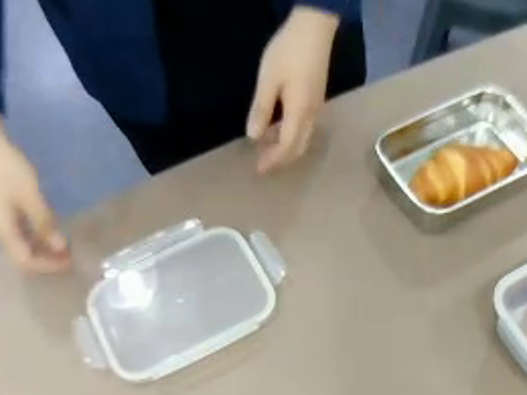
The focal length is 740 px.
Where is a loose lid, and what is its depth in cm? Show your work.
Pixel: (177, 300)
Edges: (80, 345), (274, 248)
Apparent size = sqrt((274 - 80)^2 + (345 - 248)^2) = 217 px
Real size ≈ 23.3 cm
Depth = focal length * real size / apparent size = 740 * 23.3 / 217 = 79.5 cm
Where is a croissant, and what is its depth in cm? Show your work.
Pixel: (461, 171)
Edges: (450, 145), (473, 192)
Apparent size = sqrt((473 - 450)^2 + (192 - 145)^2) = 52 px
Real size ≈ 6.1 cm
Depth = focal length * real size / apparent size = 740 * 6.1 / 52 = 86.8 cm
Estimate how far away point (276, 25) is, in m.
0.844
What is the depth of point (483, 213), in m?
0.832
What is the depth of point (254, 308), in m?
0.759
